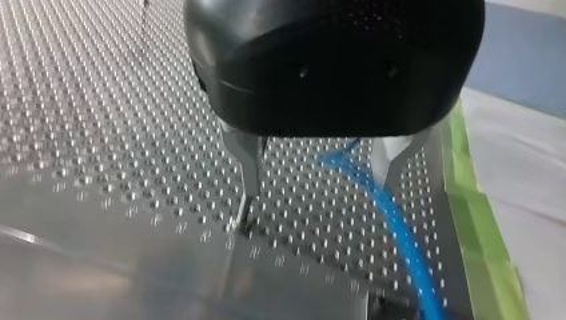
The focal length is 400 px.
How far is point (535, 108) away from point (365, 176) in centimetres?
63.0

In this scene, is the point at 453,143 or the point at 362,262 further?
the point at 453,143

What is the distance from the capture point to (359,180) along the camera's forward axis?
43.0 cm

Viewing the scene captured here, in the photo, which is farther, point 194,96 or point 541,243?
point 194,96

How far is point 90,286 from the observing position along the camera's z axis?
252 mm

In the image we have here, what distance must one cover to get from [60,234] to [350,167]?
28.6 cm

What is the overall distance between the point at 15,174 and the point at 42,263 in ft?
0.320

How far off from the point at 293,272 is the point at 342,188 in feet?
0.445

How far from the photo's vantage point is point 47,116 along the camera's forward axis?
0.386m

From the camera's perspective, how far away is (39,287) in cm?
24.3

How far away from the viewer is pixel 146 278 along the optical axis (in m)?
0.267

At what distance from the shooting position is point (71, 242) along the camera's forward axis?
0.905ft

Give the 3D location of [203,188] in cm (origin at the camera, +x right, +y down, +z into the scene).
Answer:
(-7.4, 1.4, 35.6)

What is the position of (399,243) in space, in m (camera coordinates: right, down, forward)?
(0.100, 0.063, 0.360)

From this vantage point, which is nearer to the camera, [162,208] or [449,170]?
[162,208]

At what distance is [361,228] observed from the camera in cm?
36.4

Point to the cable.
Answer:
(402, 227)

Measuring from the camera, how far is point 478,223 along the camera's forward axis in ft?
1.371
